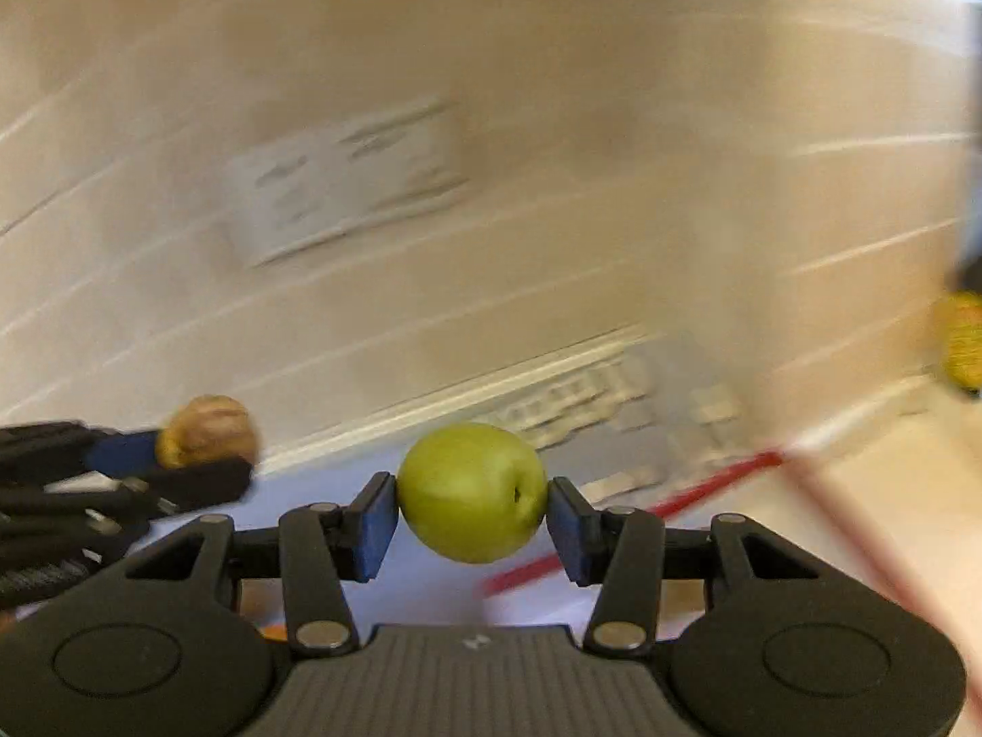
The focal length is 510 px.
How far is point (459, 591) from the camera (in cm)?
34.2
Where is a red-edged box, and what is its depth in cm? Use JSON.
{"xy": [730, 474], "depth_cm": 31.2}
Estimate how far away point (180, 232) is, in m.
0.35
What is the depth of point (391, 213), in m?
0.39
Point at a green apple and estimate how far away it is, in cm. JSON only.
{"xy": [469, 492], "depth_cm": 12.4}
